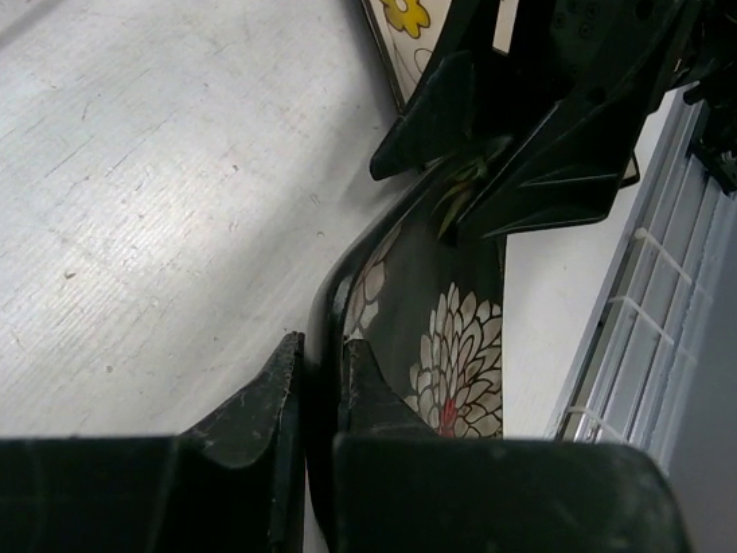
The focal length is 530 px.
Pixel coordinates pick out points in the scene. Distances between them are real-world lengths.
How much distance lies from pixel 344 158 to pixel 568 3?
13.3cm

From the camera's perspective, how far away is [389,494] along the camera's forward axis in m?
0.03

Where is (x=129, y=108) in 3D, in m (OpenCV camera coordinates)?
(-0.115, -0.081, 0.250)

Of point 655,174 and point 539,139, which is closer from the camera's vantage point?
point 539,139

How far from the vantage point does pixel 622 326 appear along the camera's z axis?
0.40 metres

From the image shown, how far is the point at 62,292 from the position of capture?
0.715ft

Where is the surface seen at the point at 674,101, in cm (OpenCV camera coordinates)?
(28.5, -16.3, 50.3)

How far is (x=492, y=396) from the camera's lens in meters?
0.29

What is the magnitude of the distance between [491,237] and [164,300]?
0.498 ft

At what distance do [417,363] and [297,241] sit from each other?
0.10 metres

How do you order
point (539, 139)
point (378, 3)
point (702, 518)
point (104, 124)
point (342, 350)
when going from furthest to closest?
point (702, 518)
point (378, 3)
point (104, 124)
point (539, 139)
point (342, 350)

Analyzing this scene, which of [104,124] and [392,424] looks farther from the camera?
[104,124]

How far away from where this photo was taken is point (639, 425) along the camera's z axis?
0.38 meters

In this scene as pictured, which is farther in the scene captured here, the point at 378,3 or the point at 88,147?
the point at 378,3

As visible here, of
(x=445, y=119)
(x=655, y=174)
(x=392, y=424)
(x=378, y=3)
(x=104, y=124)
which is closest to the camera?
(x=392, y=424)

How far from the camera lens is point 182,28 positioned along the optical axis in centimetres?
27.3

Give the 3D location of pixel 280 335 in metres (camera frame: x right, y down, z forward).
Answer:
(-0.044, 0.030, 0.262)

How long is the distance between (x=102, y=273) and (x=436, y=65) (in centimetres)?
18.6

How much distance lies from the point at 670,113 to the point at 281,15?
0.38 metres

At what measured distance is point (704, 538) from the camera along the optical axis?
1.271ft

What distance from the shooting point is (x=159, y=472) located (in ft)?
0.12

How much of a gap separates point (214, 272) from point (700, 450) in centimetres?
38.9

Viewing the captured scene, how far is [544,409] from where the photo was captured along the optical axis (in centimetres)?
33.7
